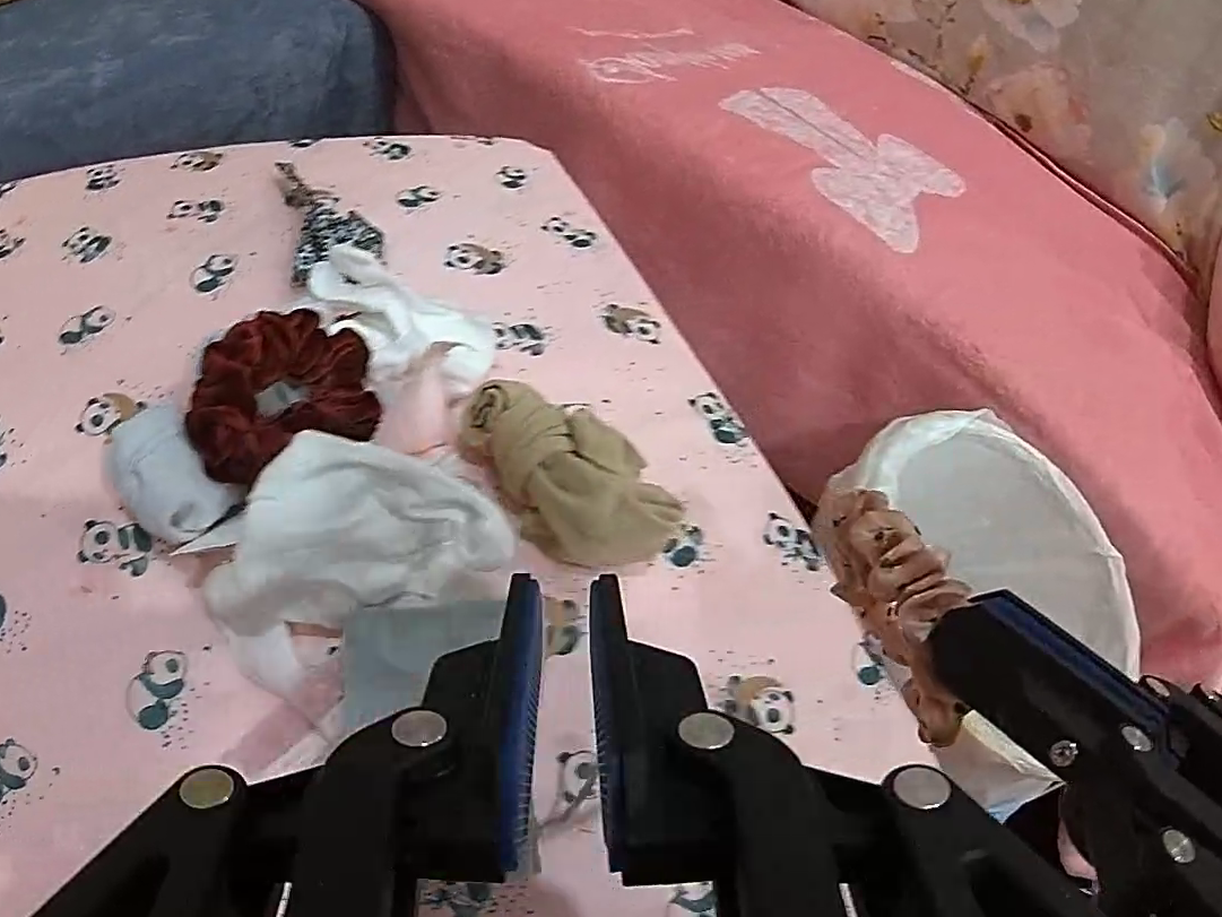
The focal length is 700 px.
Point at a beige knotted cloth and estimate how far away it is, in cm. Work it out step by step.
Location: (568, 476)
Edges: (488, 383), (638, 563)
Size in the image = sqrt((638 - 488)^2 + (563 - 383)^2) = 234 px
Physical size ≈ 10.0 cm
Distance = focal length * physical size / size in the image = 700 * 10.0 / 234 = 29.9 cm
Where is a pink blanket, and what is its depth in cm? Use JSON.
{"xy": [839, 222], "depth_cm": 48.4}
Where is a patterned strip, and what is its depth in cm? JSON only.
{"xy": [330, 227], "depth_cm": 36.1}
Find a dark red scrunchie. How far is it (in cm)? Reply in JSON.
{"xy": [282, 403], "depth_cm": 25.8}
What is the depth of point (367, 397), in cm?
27.4
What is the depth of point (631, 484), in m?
0.280
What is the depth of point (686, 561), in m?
0.310
